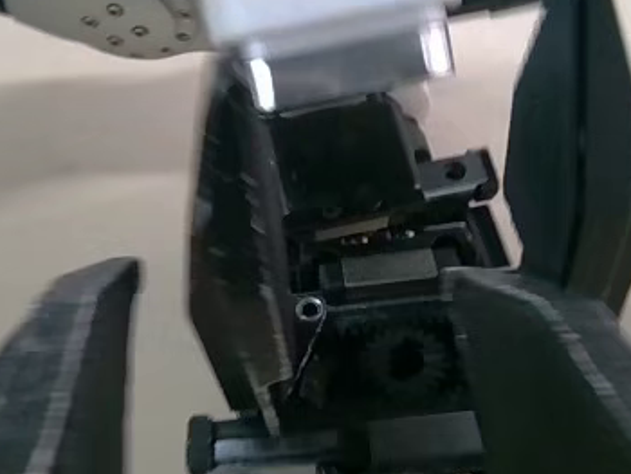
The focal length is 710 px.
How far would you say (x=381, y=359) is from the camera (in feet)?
0.425

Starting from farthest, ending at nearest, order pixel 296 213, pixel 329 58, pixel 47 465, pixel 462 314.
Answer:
pixel 296 213
pixel 329 58
pixel 462 314
pixel 47 465

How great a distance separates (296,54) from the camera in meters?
0.119

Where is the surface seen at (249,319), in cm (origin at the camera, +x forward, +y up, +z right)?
(10.7, -1.2, -1.0)

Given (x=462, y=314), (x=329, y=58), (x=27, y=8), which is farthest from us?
(x=27, y=8)

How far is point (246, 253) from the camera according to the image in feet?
0.335

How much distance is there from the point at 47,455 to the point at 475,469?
0.083m

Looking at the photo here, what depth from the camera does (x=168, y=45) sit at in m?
0.235

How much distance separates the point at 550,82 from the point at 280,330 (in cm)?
5.4

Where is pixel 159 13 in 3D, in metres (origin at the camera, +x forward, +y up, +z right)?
(0.223, 0.072, -0.050)

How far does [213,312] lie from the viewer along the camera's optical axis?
107mm

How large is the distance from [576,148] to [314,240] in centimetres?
6.4

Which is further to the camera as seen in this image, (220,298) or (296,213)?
(296,213)

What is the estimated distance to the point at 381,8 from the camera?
119 millimetres

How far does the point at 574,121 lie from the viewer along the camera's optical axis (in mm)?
98

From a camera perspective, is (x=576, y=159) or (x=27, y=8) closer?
(x=576, y=159)

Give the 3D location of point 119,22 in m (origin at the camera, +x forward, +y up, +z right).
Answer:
(0.227, 0.071, -0.064)

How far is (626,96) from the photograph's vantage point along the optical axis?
0.096 meters

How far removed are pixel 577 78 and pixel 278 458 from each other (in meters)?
0.076

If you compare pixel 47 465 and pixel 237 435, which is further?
pixel 237 435

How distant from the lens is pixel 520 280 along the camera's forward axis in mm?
90
